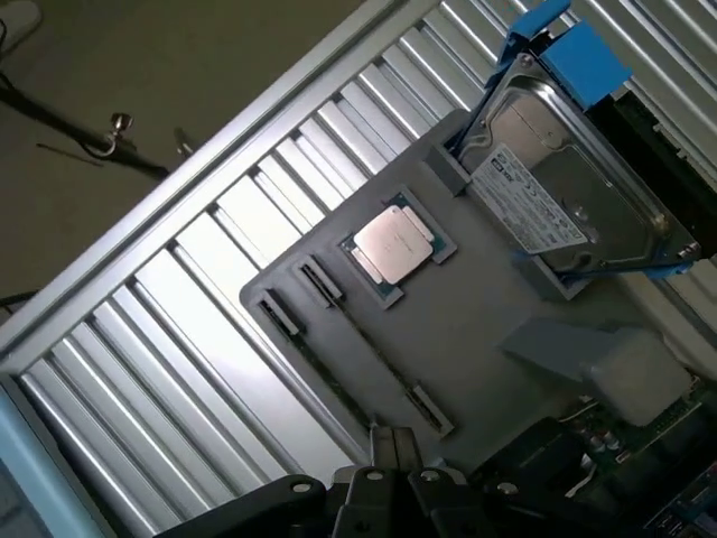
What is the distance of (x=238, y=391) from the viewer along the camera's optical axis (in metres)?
0.311

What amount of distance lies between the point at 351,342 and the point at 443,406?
0.249 feet

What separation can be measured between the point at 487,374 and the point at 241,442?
178mm

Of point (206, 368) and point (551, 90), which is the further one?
point (206, 368)

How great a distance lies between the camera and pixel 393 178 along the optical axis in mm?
307

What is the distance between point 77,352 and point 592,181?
1.114 feet

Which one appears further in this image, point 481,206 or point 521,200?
point 481,206

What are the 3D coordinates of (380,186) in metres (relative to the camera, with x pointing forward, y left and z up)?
(0.307, -0.016, 0.061)

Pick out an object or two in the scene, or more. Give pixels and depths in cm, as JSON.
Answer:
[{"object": "desk", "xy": [224, 303], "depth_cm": 31.5}, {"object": "processor chip", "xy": [392, 243], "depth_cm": 29.1}, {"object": "ram", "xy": [375, 351], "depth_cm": 29.7}, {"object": "tray", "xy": [483, 308], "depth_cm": 30.0}, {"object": "hard drive", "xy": [561, 184], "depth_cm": 19.0}]

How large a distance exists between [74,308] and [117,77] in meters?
1.162

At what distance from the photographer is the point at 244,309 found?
1.022 feet

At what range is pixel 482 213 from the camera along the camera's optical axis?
30.4 cm

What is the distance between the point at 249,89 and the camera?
117.8 cm

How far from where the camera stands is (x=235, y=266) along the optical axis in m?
0.314

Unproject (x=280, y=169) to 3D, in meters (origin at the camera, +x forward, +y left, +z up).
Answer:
(0.317, 0.055, 0.075)

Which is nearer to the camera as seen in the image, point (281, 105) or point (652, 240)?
point (652, 240)

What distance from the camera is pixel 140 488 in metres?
0.309

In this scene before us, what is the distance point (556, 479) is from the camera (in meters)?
0.225
